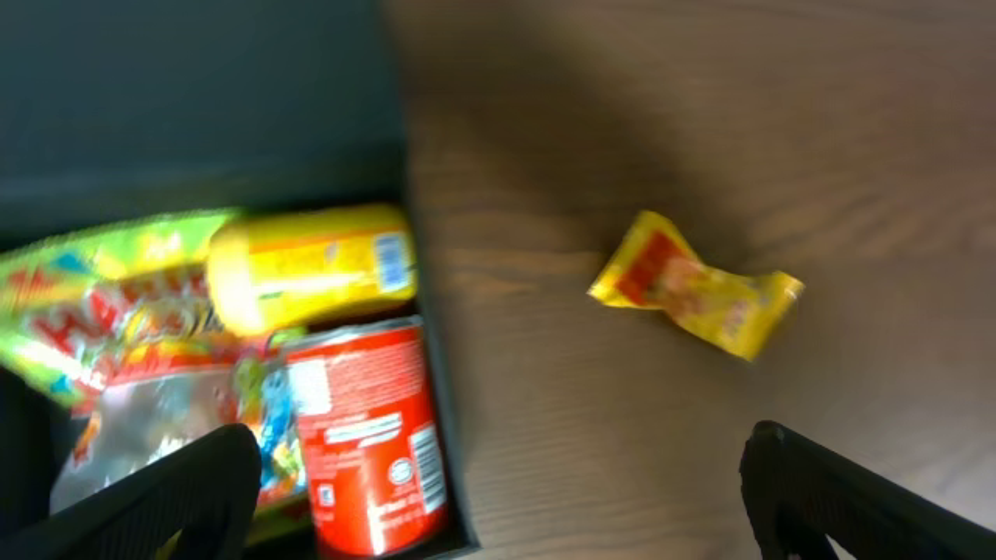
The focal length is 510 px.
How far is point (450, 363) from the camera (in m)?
0.306
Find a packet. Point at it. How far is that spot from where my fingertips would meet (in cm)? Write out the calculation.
Where the fingertips would meet: at (492, 463), depth ≈ 9.5 cm
Packet: at (727, 305), depth ≈ 30.7 cm
Ahead = object depth − fingertip depth = 30.7 − 9.5 = 21.2 cm
Right of the fingertips ≈ 14.3 cm
Down from the fingertips ≈ -1.8 cm
Straight-line distance = √(ahead² + right² + down²) = √(21.2² + 14.3² + (-1.8)²) = 25.6 cm
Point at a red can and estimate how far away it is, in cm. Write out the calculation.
Pixel: (358, 378)
Edges: (303, 450), (435, 430)
Size in the image = √((435 − 303)² + (450 − 430)²) = 134 px
Real size ≈ 6.1 cm
Distance = focal length × real size / size in the image = 510 × 6.1 / 134 = 23.2 cm
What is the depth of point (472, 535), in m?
0.225
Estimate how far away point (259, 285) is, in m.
0.230
